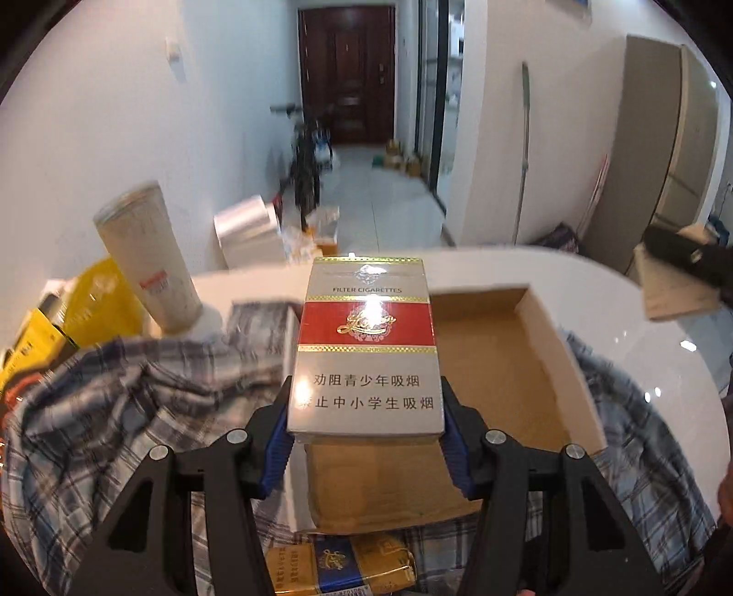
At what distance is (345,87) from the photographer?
2.81 m

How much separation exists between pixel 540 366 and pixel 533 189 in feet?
4.63

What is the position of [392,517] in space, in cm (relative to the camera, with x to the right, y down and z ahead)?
(1.8, 14.8, 16.0)

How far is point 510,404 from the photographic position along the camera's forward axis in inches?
8.52

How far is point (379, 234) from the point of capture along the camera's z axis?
1821 millimetres

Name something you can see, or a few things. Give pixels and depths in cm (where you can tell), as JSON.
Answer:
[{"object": "single shallow brown cardboard tray", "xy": [499, 366], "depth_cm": 24.1}, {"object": "crumpled blue plaid cloth", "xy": [114, 412]}]

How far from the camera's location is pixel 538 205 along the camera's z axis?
4.232ft

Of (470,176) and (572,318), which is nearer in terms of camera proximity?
(572,318)

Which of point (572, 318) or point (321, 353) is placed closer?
point (321, 353)

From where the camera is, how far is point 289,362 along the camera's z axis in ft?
0.68

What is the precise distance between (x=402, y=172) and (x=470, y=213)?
5.280 ft

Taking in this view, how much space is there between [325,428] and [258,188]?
2.01 meters

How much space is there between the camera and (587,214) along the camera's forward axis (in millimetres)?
1285

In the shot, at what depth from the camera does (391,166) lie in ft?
8.89

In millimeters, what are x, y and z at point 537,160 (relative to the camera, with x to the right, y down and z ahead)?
(881, -767, 1105)

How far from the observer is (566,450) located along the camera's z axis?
61 millimetres

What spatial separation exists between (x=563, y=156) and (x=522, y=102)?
397 mm

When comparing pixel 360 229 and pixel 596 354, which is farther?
pixel 360 229
